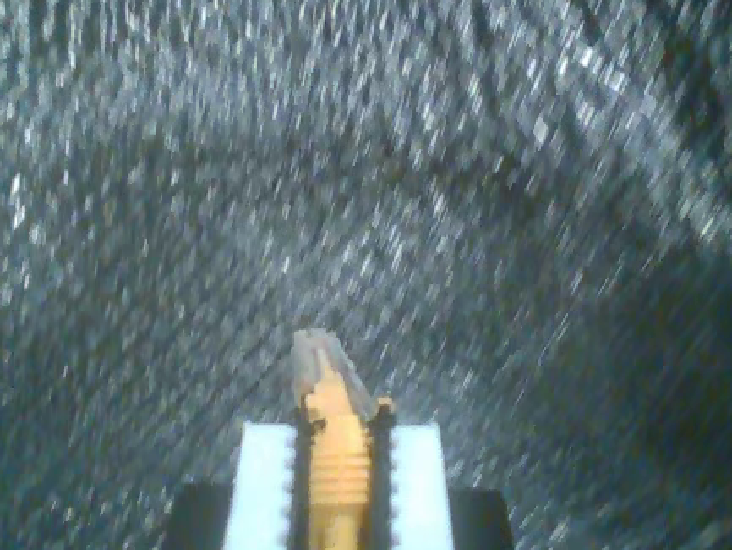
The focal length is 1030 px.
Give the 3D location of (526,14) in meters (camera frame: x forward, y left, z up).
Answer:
(0.410, -0.064, 0.104)

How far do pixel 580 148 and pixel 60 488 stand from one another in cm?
23.6

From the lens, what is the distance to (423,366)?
39.4 cm

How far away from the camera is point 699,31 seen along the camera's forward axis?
419mm

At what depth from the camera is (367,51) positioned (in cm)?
40.1

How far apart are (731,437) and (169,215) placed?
0.232m

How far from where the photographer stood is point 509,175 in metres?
0.405

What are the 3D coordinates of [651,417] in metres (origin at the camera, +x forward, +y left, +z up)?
(0.404, -0.110, -0.055)

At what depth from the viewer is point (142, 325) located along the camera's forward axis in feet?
1.255

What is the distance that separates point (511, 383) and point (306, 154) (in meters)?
0.118

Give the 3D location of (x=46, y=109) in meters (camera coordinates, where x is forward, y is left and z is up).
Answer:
(0.383, 0.120, 0.062)

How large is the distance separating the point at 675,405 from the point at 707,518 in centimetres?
4.4

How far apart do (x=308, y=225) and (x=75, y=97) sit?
100 millimetres

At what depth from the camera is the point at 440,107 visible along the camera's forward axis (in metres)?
0.403

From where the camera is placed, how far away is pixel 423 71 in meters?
0.404

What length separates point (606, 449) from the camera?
1.311 ft

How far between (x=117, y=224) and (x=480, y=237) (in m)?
0.139

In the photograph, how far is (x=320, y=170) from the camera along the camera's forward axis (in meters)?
0.396
